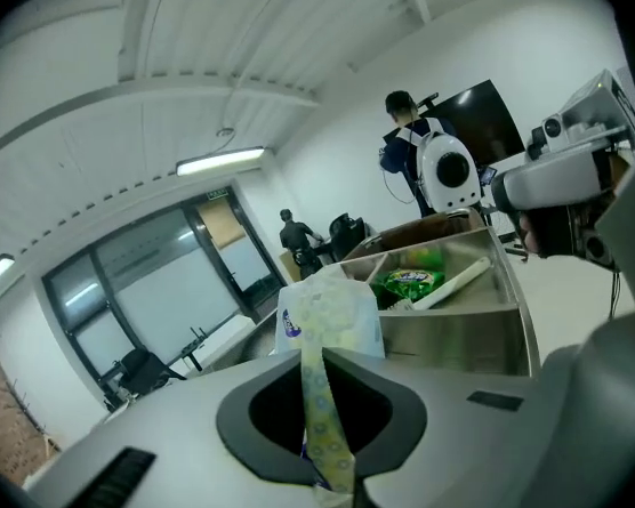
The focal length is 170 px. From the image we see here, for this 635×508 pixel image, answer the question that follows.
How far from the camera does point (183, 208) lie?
2.393 metres

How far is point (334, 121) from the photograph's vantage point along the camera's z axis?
2.303m

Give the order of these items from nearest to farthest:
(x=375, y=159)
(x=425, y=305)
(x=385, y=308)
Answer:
(x=425, y=305), (x=385, y=308), (x=375, y=159)

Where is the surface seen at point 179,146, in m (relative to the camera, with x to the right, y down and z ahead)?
(-1.710, -1.353, 1.616)

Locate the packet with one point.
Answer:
[326,313]

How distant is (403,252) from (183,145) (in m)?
2.645

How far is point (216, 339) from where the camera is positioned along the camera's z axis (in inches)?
78.37

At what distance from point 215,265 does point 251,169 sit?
1.912 meters

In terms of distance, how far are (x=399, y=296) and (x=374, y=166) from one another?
251.1 cm

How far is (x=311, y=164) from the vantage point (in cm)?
283.9

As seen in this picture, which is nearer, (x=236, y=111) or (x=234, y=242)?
(x=236, y=111)

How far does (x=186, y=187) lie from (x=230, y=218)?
906 millimetres

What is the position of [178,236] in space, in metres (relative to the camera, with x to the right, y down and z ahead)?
(-2.176, -0.282, 2.282)

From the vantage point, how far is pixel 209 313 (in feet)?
7.665

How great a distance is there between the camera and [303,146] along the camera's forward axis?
2.769m

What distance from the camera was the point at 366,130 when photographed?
213.6 cm

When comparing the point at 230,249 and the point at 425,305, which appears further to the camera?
the point at 230,249

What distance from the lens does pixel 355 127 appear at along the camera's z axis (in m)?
2.187
